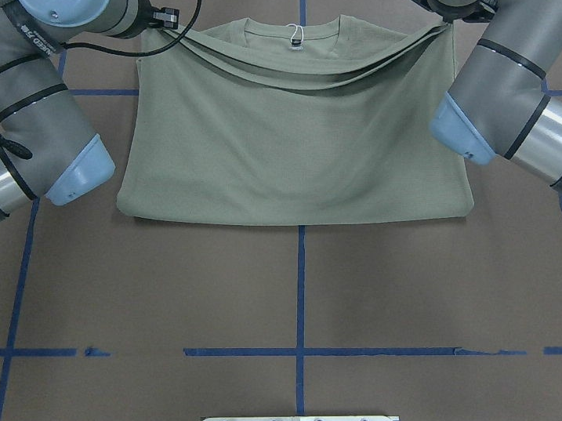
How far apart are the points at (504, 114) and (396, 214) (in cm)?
31.9
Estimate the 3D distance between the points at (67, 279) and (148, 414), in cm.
22.2
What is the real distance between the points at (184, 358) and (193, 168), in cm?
26.8
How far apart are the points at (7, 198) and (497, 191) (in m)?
0.659
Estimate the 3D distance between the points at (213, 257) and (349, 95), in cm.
33.1
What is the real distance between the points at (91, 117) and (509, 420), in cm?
75.9
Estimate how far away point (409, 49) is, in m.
0.869
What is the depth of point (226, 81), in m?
0.884
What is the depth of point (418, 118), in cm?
86.5
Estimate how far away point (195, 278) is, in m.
0.791
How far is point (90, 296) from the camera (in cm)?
78.4
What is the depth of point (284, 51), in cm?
90.7
